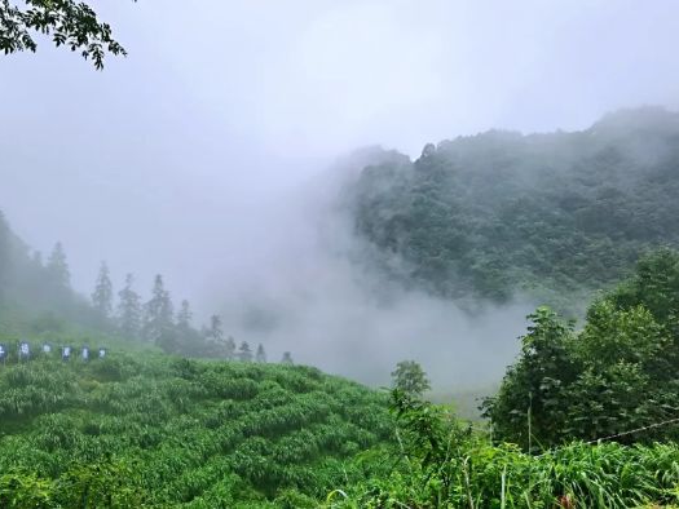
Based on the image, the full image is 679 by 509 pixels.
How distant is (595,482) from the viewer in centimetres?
352

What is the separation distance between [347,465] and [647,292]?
8.91 meters

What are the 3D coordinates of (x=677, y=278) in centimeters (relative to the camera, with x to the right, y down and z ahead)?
(882, 63, 1510)

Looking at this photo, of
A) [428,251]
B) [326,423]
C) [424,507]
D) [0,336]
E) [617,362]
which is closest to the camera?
[424,507]

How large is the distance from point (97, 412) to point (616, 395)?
1345cm

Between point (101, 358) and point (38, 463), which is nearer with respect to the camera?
point (38, 463)

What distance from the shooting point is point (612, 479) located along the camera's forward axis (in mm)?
3695

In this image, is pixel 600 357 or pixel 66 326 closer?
pixel 600 357

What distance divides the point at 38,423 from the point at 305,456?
725 cm

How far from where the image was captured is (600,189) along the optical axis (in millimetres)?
74034

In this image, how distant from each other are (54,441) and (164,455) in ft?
8.64

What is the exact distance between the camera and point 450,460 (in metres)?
3.52

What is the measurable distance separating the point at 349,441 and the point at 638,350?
9.48 m

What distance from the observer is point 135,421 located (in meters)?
15.3

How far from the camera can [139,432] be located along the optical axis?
1446 centimetres

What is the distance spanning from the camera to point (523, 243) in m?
69.3

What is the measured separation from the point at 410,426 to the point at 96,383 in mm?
17537

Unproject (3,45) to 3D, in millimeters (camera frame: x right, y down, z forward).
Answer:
(-3035, -1886, 4793)

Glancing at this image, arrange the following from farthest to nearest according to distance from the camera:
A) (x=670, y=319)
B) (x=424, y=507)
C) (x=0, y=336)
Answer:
(x=0, y=336) > (x=670, y=319) > (x=424, y=507)

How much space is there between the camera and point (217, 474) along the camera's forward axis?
43.4ft

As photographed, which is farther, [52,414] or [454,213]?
[454,213]

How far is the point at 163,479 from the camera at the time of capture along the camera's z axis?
12170mm

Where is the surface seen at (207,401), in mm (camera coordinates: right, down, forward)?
(-4465, 4959, 18384)
